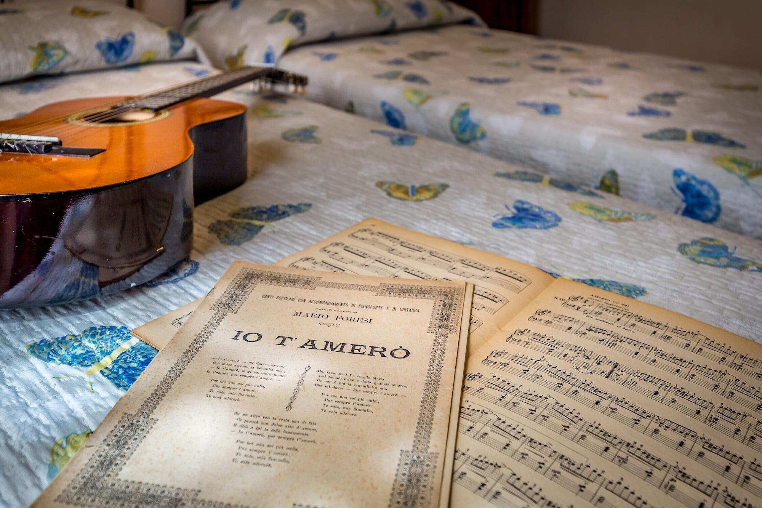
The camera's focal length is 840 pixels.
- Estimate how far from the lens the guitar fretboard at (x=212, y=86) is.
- 1.566 m
